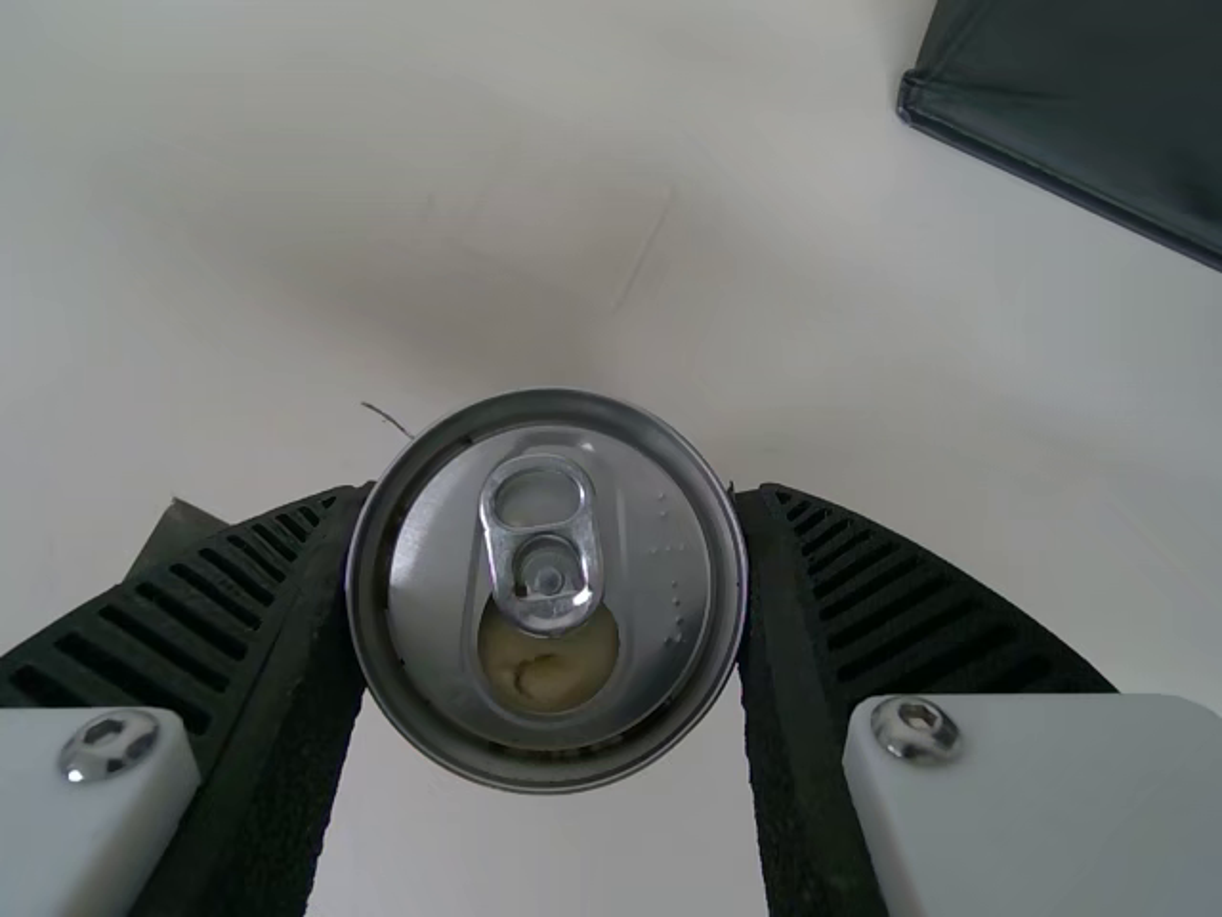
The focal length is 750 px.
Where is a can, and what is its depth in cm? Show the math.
Pixel: (548, 554)
Edge pixels: (547, 390), (547, 791)
Apparent span = 791 − 390 = 401 px
Actual span ≈ 5.2 cm
Distance = focal length × actual span ÷ apparent span = 750 × 5.2 ÷ 401 = 9.7 cm
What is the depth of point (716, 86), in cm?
28.3
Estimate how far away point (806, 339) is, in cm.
26.7
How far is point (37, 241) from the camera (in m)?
0.261
